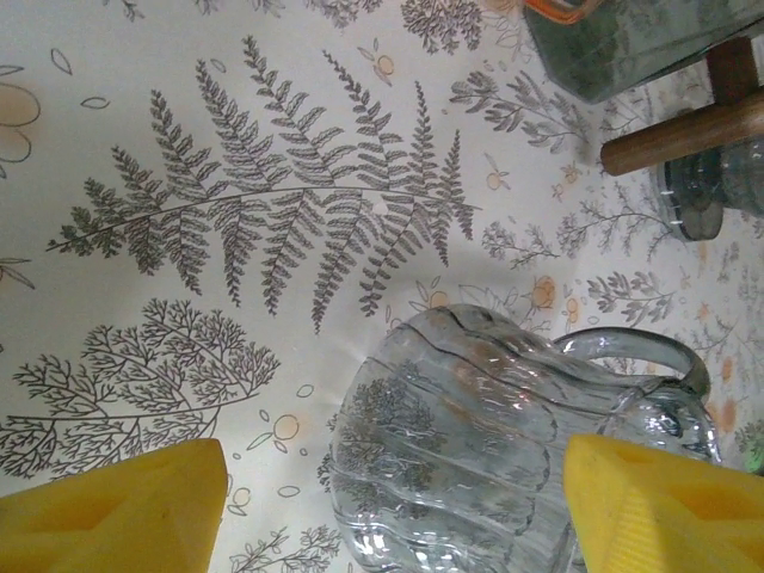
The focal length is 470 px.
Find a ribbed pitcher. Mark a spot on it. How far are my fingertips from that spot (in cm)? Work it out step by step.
Where the fingertips would meet: pixel (395, 457), depth ≈ 9.4 cm
Ribbed pitcher: pixel (478, 442), depth ≈ 14.1 cm
Forward = object depth − fingertip depth = 14.1 − 9.4 = 4.7 cm
Right of the fingertips ≈ 2.6 cm
Down from the fingertips ≈ 1.3 cm
Total distance = √(forward² + right² + down²) = √(4.7² + 2.6² + 1.3²) = 5.5 cm
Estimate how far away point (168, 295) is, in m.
0.140
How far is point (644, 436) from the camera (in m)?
0.132
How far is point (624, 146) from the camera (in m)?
0.238
